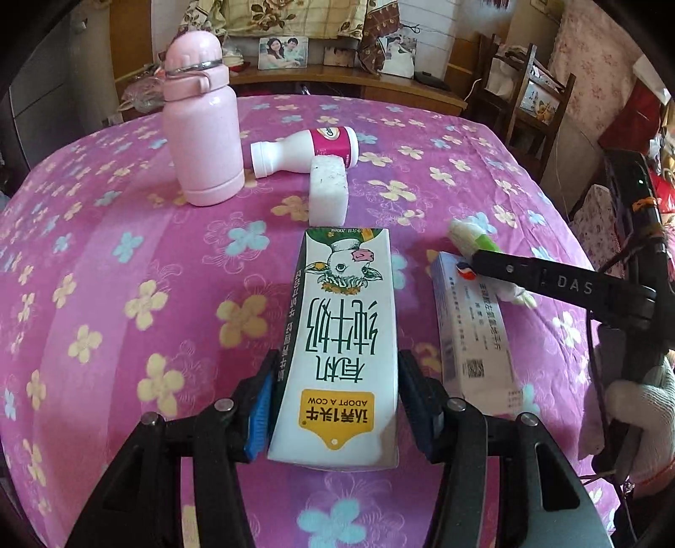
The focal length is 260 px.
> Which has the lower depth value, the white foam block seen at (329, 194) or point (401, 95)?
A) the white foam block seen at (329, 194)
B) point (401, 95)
A)
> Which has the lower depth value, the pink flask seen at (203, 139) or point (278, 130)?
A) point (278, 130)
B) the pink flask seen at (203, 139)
B)
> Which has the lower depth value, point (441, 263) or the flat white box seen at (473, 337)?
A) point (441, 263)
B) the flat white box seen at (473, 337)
B)
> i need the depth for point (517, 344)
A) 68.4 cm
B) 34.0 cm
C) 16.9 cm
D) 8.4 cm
C)
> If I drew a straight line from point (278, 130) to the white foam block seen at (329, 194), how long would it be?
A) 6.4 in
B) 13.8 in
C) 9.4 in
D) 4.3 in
C)
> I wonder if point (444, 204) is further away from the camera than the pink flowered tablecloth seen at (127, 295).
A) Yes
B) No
A)
